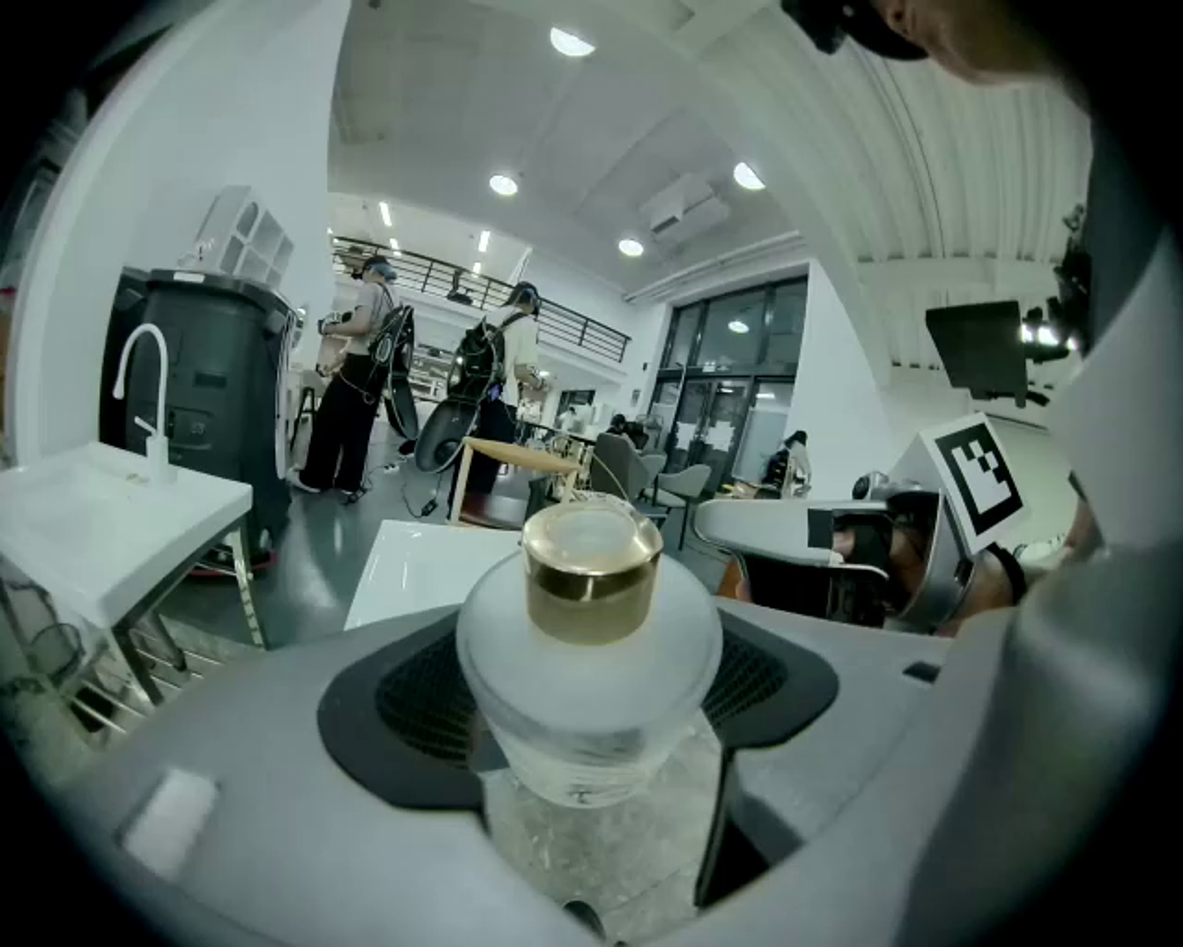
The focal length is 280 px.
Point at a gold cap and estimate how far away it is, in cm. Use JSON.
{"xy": [594, 557], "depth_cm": 6.7}
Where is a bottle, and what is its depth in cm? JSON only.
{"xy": [588, 642], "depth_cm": 6.9}
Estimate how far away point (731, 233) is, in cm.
401.3
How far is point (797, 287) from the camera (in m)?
3.676
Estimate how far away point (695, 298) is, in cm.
537.5
